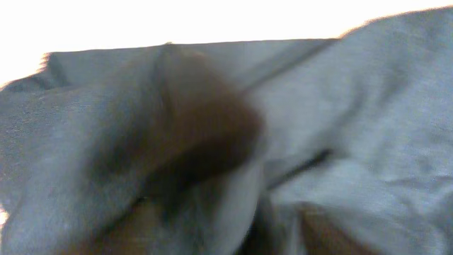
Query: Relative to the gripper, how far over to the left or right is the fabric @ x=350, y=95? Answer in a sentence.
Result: It's 0.090 meters to the right.
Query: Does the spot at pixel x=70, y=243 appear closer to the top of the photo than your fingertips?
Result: No.
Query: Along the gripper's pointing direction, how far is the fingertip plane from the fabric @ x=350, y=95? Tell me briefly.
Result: 0.090 meters along the approach axis.
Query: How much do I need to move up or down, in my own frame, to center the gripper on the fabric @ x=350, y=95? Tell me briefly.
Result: Approximately 0.020 meters up.
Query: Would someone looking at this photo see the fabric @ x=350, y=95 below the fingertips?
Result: No.
